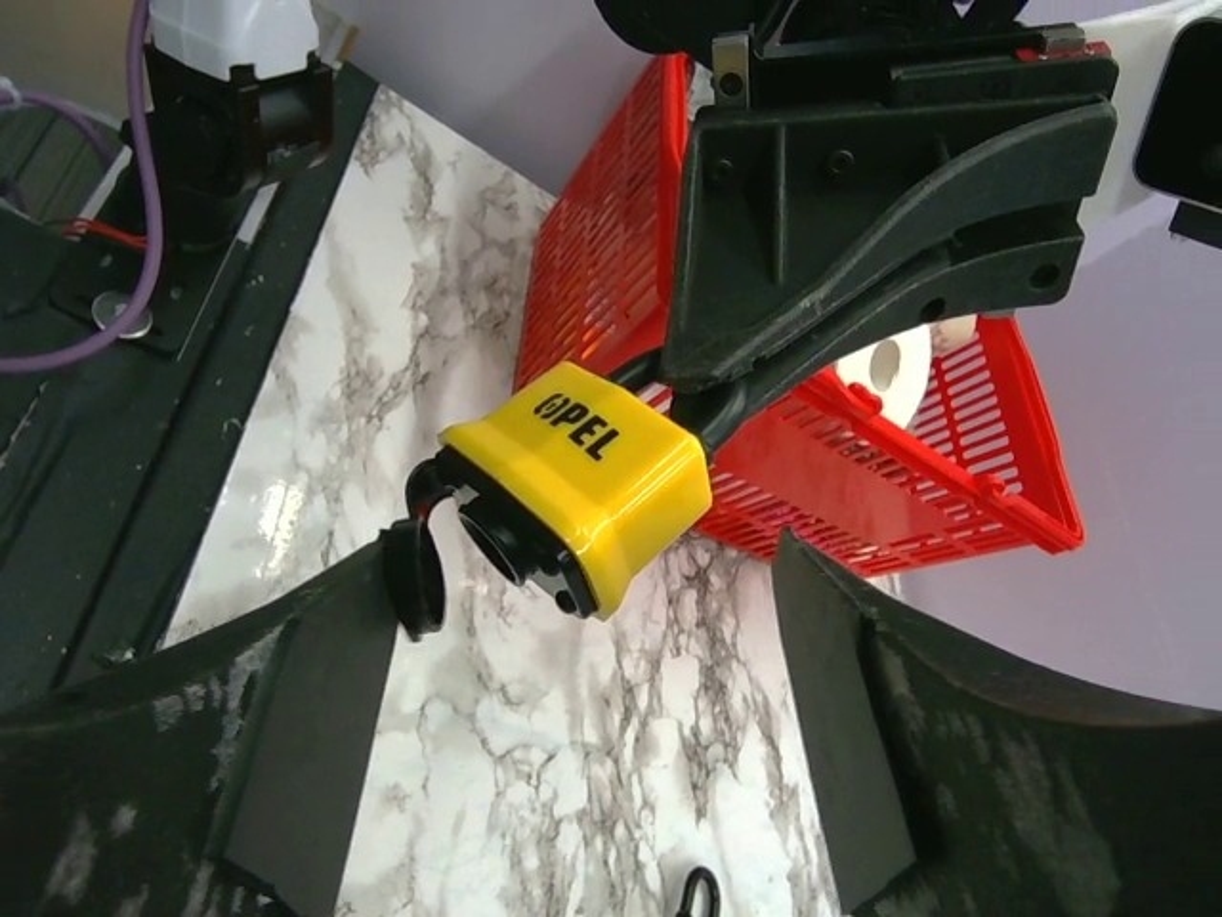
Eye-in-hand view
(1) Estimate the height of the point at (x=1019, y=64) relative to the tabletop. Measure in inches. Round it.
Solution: 16 in
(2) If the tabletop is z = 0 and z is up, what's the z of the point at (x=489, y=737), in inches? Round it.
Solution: 0 in
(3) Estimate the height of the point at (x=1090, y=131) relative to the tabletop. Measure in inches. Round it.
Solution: 17 in
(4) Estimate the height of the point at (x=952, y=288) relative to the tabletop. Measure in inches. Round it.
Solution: 15 in
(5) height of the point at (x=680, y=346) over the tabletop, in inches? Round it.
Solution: 14 in
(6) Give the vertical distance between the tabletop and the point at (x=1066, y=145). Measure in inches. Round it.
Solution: 16 in
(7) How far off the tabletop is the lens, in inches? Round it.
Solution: 17 in
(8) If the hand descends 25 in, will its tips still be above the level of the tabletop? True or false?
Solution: false
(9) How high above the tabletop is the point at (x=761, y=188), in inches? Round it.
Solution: 14 in
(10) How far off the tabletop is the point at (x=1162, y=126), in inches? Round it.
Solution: 17 in
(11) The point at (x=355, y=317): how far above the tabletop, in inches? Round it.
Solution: 0 in
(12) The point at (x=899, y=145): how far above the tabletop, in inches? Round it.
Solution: 15 in
